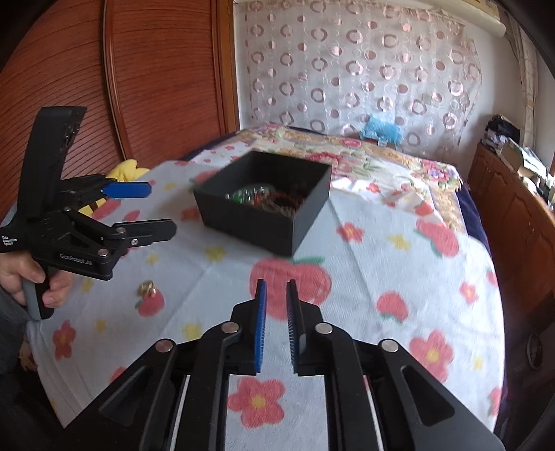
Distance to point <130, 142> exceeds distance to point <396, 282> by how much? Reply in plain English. The additional distance from the camera to point <130, 142>, beyond point <396, 282>, is 52.9 centimeters.
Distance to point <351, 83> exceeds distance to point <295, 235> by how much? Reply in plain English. The additional distance from the camera to point <351, 83>, beyond point <295, 235>, is 126.3 centimeters.
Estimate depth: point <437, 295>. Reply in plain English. Looking through the camera, point <437, 295> is about 17.5 centimeters away.
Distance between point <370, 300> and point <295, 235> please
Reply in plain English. The segment joining point <370, 300> and point <295, 235> has a length of 9.7 centimeters.
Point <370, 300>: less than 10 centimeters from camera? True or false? False
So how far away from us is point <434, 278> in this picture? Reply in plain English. In camera coordinates, point <434, 278> has a depth of 19.0 centimeters.
